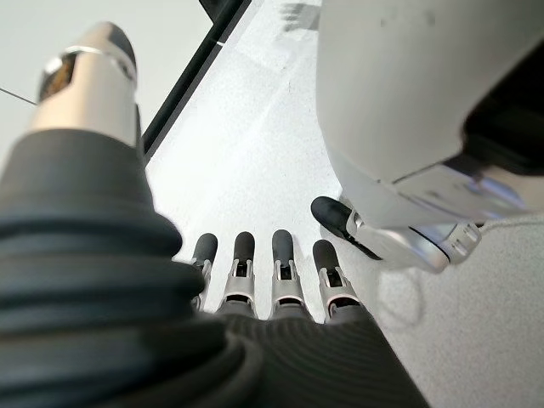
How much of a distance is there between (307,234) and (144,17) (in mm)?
573

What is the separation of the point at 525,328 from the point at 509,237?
6.53 inches

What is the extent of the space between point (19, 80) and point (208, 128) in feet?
1.254

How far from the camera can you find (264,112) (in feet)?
2.261

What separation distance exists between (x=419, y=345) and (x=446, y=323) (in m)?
0.067

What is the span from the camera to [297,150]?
0.648 m

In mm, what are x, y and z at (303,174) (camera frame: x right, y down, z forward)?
(117, -37, 633)

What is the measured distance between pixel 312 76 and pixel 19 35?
570mm

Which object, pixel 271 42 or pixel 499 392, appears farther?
pixel 271 42

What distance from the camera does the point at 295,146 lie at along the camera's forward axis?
0.650 m

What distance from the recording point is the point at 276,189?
0.642 metres

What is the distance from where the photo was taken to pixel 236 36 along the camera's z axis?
2.465ft

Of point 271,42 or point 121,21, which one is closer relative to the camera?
point 121,21

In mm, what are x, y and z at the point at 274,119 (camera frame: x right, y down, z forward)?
(51, -181, 678)

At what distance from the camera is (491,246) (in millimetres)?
533

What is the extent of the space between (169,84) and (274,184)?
1.193ft

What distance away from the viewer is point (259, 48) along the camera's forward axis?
726mm

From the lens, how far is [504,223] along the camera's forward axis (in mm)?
535

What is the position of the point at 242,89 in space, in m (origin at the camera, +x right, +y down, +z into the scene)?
(-0.032, -0.272, 0.721)

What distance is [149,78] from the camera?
2.042 ft

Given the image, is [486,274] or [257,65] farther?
[257,65]
